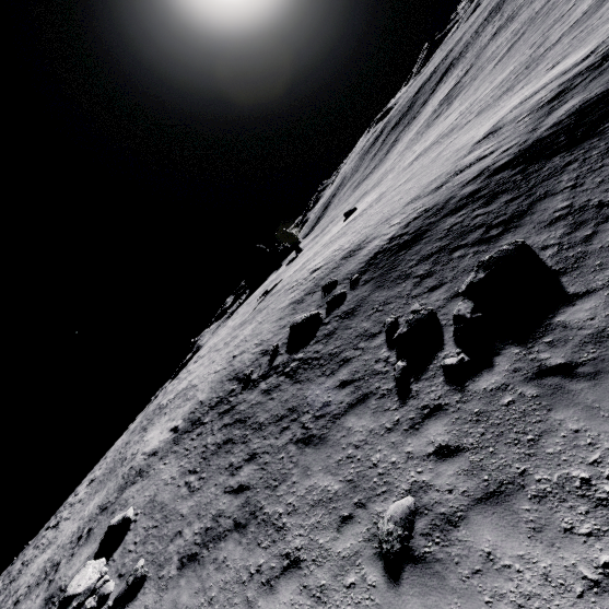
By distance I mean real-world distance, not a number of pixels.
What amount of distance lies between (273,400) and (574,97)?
1670cm

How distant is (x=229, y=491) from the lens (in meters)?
10.2

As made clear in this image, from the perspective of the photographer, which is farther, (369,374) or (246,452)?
(246,452)

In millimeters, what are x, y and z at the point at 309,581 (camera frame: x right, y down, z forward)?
(97, 5021, 6354)

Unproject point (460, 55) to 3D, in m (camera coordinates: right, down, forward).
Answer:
(28.83, -45.98, 64.65)

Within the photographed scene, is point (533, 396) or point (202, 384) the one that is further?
point (202, 384)

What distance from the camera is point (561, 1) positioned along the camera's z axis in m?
29.5

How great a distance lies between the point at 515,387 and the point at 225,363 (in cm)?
1714

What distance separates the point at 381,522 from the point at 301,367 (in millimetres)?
7270

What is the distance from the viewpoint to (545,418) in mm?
5839

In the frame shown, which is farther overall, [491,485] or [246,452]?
[246,452]

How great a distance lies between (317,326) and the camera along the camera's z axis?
15.2 metres

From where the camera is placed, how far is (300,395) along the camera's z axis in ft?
38.6

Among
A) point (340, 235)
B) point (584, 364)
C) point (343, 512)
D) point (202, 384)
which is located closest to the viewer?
point (584, 364)

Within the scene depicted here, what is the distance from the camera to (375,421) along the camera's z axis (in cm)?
843

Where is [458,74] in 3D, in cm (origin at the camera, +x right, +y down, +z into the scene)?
(2419, -3603, 5502)

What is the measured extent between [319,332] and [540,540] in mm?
10396

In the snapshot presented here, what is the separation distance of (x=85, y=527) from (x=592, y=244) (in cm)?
2200

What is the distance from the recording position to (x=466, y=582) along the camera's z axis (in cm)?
484

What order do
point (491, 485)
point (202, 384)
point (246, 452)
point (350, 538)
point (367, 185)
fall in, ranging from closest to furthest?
point (491, 485) → point (350, 538) → point (246, 452) → point (202, 384) → point (367, 185)

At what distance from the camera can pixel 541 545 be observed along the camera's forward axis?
4.62 metres

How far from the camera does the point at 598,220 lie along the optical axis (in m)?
8.30

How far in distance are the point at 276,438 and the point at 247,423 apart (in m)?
2.34
